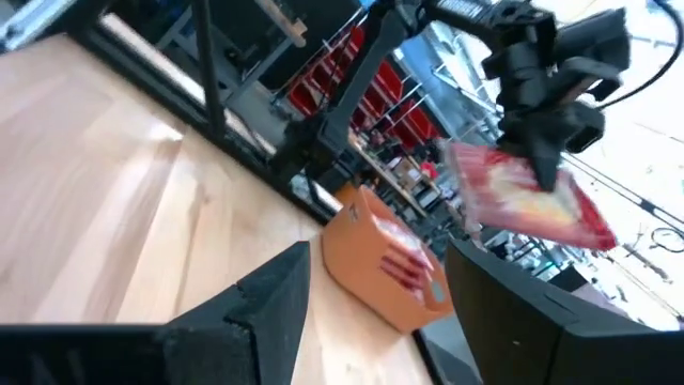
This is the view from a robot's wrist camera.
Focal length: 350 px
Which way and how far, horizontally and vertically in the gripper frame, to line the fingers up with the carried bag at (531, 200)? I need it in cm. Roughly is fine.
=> right: 16 centimetres, then down: 6 centimetres
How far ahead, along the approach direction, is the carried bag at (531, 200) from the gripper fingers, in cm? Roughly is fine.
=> 20 centimetres
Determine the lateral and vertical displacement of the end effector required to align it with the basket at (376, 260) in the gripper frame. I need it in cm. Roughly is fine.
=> right: 4 centimetres, then down: 23 centimetres
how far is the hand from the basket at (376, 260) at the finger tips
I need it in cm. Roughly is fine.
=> 43 centimetres
